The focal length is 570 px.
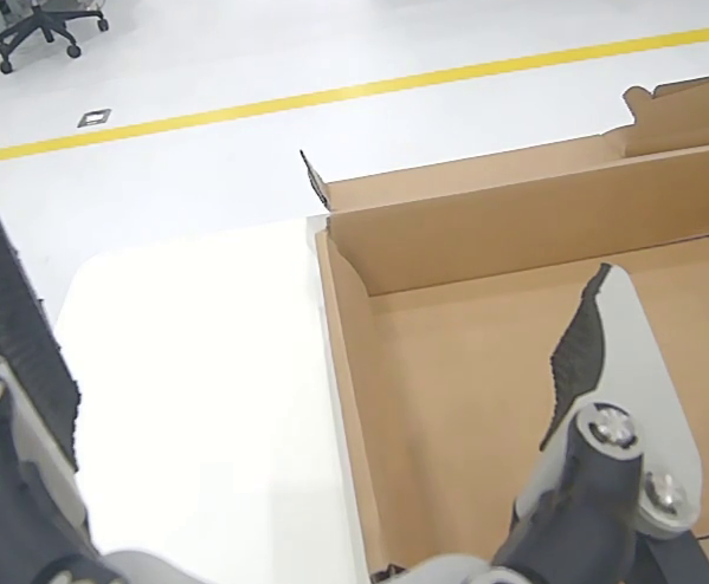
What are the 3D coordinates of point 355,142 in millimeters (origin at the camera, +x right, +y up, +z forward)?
(6, 489, 1833)

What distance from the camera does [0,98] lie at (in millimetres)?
2411

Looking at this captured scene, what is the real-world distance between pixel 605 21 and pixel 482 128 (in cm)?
89.0

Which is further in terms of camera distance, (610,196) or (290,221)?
(290,221)

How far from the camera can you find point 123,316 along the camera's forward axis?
0.424 meters

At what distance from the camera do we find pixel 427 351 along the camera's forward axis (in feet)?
1.224

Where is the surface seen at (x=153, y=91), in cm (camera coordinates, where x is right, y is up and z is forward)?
(-85.0, 84.9, 226.2)

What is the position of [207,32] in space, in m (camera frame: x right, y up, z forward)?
(-0.710, 1.267, 2.600)

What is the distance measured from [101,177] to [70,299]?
1606 millimetres

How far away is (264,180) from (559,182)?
145.4 cm

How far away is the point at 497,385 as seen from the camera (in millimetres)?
352

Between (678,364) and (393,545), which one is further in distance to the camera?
(678,364)

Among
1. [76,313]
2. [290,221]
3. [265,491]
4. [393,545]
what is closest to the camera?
[393,545]

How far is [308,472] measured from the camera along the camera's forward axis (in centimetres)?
33.2

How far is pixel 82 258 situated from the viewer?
1.585 meters

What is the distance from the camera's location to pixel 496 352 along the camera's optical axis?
369 millimetres

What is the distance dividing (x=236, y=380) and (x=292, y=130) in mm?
1665

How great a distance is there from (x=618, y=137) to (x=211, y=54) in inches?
88.09

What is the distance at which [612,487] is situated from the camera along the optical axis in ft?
0.262

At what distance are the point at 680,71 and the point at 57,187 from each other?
2.163 meters

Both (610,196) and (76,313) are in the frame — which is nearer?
(610,196)

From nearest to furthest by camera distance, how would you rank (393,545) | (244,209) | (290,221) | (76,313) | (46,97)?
(393,545) → (76,313) → (290,221) → (244,209) → (46,97)

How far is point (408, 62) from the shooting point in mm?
2164
